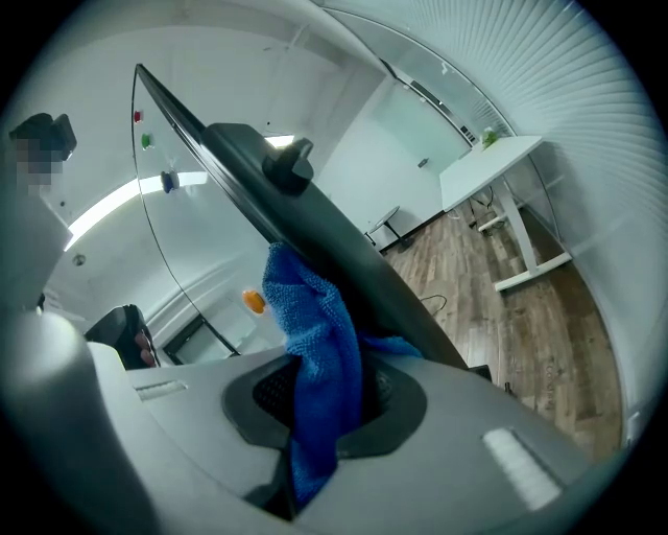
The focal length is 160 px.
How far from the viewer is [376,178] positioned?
249.3 centimetres

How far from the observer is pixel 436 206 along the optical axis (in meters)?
2.18

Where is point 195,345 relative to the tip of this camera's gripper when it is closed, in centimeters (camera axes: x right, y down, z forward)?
(-204.5, 115.6, 165.3)

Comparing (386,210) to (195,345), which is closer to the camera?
(195,345)

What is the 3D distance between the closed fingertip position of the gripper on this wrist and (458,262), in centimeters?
163.8

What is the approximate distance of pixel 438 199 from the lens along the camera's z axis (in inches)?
83.19

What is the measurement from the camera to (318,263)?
0.09m

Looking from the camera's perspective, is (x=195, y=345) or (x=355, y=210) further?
(x=355, y=210)

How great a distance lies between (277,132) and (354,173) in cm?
156.1

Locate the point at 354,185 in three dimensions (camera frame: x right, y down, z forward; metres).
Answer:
(0.399, -1.484, 2.769)

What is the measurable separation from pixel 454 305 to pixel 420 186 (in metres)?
2.02

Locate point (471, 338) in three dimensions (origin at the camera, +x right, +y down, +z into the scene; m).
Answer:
(0.815, 0.434, 0.704)

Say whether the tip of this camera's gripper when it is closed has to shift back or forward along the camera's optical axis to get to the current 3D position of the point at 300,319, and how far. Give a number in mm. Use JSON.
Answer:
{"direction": "back", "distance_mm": 24}

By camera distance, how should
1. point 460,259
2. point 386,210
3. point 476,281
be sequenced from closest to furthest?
1. point 476,281
2. point 460,259
3. point 386,210

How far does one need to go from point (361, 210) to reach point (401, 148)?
4.214 feet

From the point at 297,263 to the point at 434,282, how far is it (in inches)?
62.80

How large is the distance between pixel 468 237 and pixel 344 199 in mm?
2266

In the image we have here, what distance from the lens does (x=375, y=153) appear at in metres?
2.30

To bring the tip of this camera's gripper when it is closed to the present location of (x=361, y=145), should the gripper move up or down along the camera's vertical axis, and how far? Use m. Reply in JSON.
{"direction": "up", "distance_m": 2.124}

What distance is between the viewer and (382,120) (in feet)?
6.44

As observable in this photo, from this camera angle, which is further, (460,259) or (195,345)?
(195,345)

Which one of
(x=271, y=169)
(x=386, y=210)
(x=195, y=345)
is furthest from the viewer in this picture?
(x=386, y=210)

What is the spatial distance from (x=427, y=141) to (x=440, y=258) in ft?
5.96

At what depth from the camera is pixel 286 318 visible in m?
0.08

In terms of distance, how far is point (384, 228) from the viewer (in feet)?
9.16

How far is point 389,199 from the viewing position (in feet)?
8.31

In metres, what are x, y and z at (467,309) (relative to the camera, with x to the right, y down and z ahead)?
(0.913, 0.309, 0.864)
